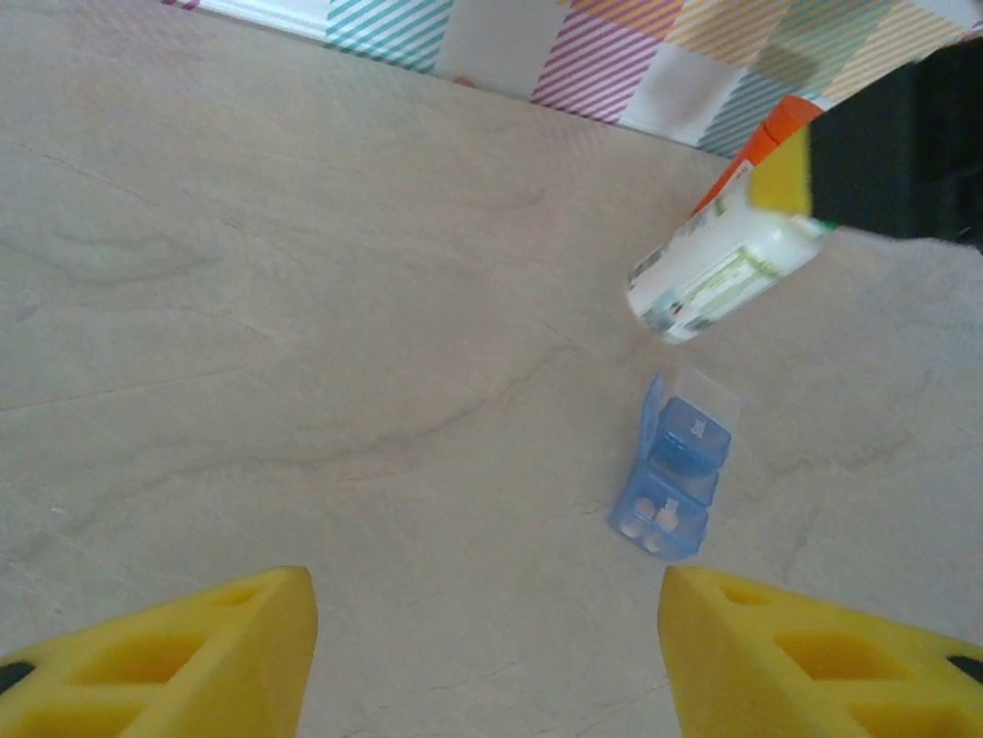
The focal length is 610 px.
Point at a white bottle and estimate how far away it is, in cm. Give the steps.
Pixel: (734, 246)
Edge pixels: (651, 328), (778, 213)
Apparent size = √((778 − 651)² + (328 − 213)²) = 171 px
Real size ≈ 8.1 cm
Depth = focal length × real size ÷ apparent size = 610 × 8.1 ÷ 171 = 28.9 cm
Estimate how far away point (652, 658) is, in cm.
26.2
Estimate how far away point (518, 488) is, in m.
0.290
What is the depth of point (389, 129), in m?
0.423
